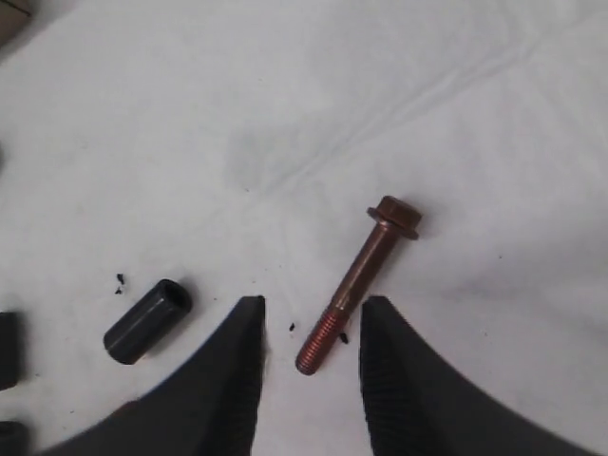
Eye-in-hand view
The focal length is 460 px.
Question: Do you know how wide the sleeve at 147,320 is? Use a full sentence.
Answer: The true width of the sleeve at 147,320 is 1.6 cm.

